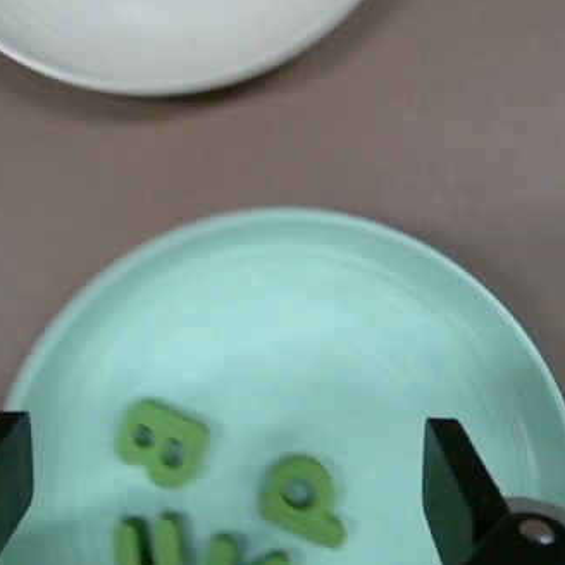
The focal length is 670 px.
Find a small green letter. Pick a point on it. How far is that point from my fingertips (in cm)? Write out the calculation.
Where the fingertips would meet: pixel (228, 449), depth ≈ 16.4 cm
Small green letter: pixel (159, 440), depth ≈ 23.3 cm
Forward = object depth - fingertip depth = 23.3 - 16.4 = 6.9 cm
Right of the fingertips ≈ -2.9 cm
Down from the fingertips ≈ 2.3 cm
Total distance = √(forward² + right² + down²) = √(6.9² + (-2.9)² + 2.3²) = 7.8 cm
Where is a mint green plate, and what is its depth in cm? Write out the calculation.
Location: (305, 331)
Edge pixels: (9, 405), (564, 405)
Span in pixels = 564 - 9 = 555 px
Real span ≈ 18.5 cm
Distance from the camera = focal length · real span / span in pixels = 670 · 18.5 / 555 = 22.3 cm
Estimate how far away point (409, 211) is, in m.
0.25
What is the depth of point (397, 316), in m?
0.24
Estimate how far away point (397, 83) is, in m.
0.26
